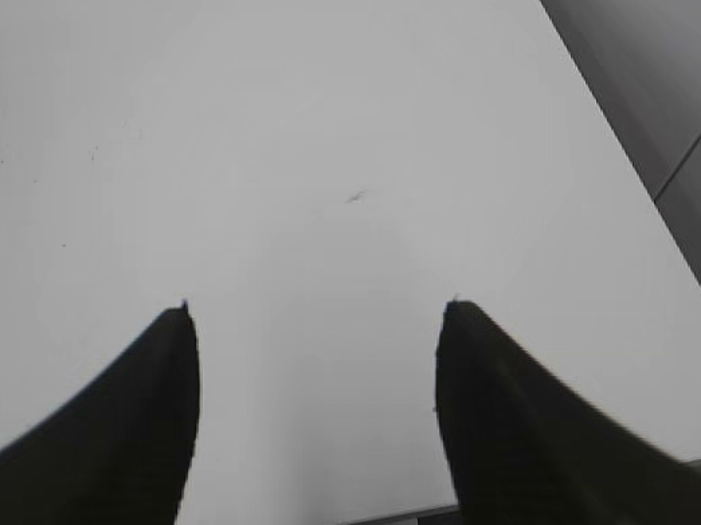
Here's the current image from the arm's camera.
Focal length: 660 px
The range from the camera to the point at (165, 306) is 357 millimetres.
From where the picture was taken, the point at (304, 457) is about 324 millimetres away.
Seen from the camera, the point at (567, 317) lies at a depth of 360 millimetres.
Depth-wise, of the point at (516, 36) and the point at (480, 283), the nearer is the point at (480, 283).
